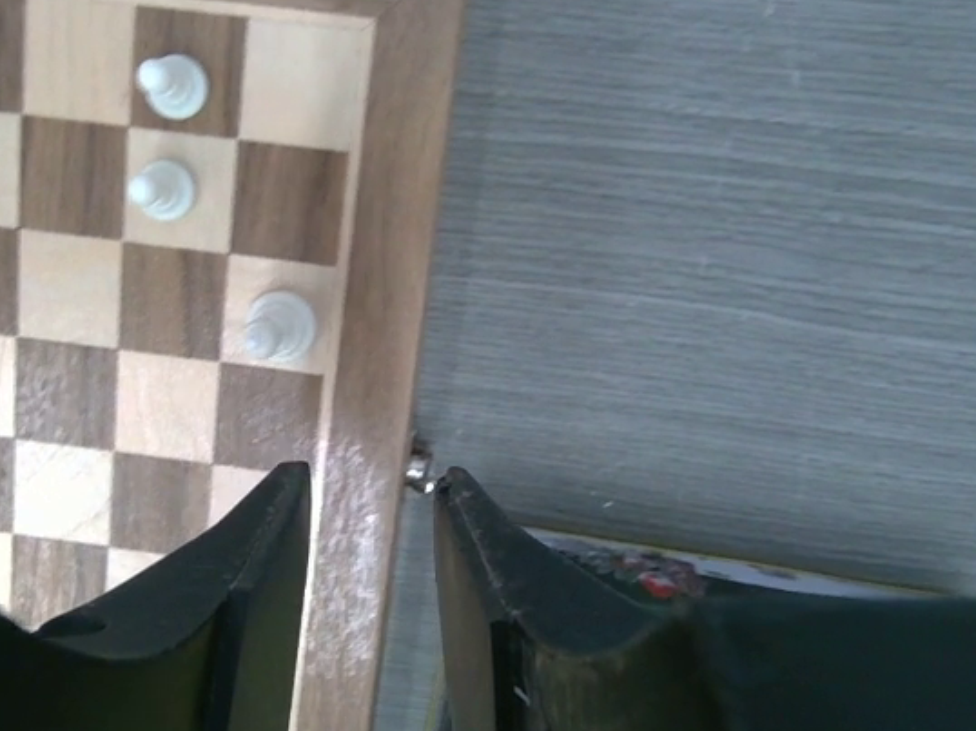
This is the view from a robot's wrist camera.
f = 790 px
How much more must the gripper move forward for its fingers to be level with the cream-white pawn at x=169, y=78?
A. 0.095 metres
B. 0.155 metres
A
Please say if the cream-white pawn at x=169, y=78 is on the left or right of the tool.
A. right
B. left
B
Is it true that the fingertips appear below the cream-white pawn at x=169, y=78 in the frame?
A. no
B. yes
B
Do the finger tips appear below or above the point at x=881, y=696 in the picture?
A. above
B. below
A
